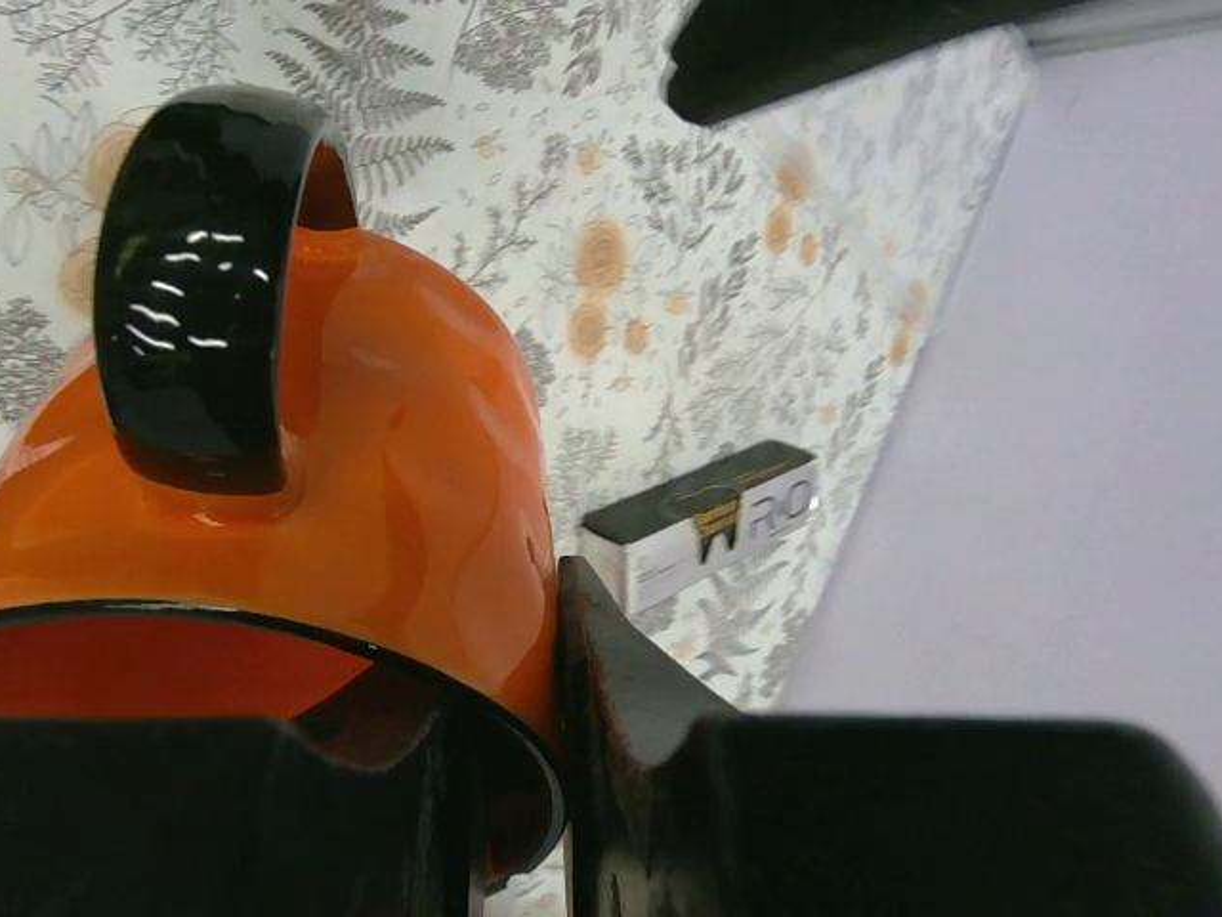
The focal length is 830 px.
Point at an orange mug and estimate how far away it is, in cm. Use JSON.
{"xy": [251, 530], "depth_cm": 8.2}
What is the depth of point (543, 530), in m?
0.12
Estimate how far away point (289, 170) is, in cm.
7.1
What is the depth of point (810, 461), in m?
0.56
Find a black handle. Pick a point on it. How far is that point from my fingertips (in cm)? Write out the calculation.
Where the fingertips would meet: pixel (526, 570), depth: about 14.9 cm
Black handle: pixel (233, 176), depth: about 6.9 cm
Ahead = object depth - fingertip depth = 6.9 - 14.9 = -8.0 cm
Right of the fingertips: about -2.4 cm
Down from the fingertips: about -4.3 cm
Straight-line distance = sqrt(ahead^2 + right^2 + down^2) = sqrt((-8.0)^2 + (-2.4)^2 + (-4.3)^2) = 9.4 cm
